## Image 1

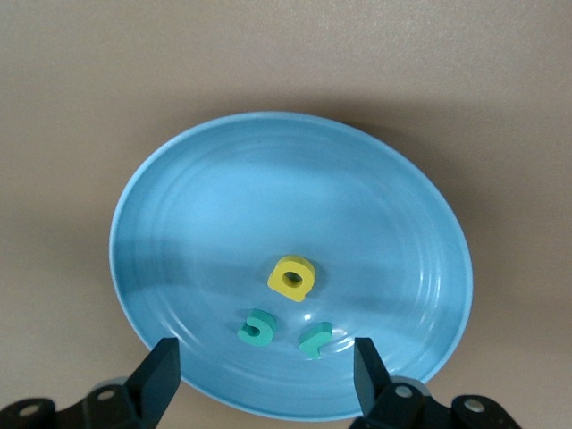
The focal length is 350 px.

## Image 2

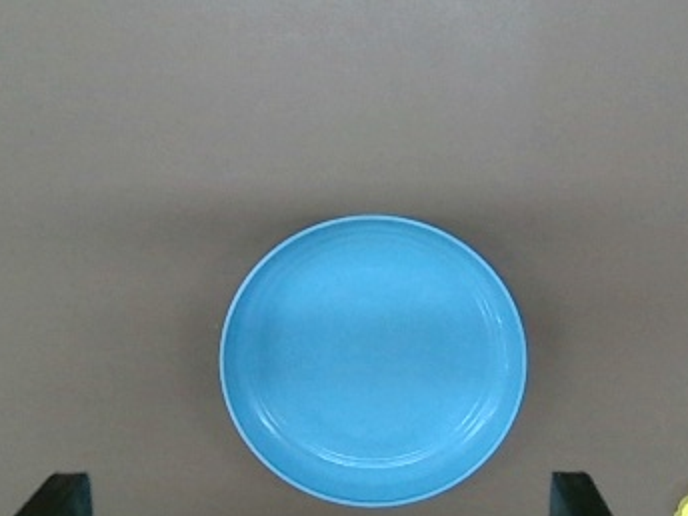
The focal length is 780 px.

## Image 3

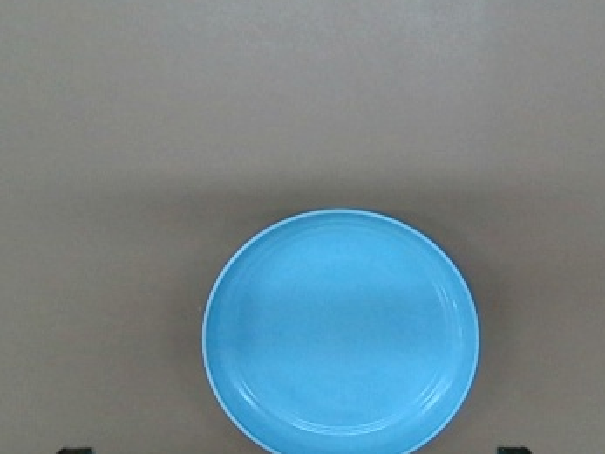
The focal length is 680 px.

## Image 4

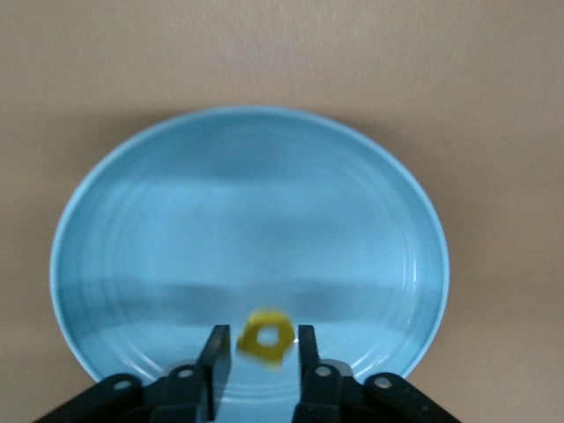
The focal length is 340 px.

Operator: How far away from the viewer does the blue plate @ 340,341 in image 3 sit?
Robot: 506mm
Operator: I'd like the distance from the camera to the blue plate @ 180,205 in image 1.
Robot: 198mm
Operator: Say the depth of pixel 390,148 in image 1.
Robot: 146mm
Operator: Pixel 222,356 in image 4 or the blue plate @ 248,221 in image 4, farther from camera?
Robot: the blue plate @ 248,221 in image 4
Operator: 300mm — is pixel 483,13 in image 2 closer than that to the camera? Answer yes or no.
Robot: no
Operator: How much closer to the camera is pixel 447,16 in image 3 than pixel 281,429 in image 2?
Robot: 83mm
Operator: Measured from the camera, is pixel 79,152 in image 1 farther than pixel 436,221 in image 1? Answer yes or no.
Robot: yes
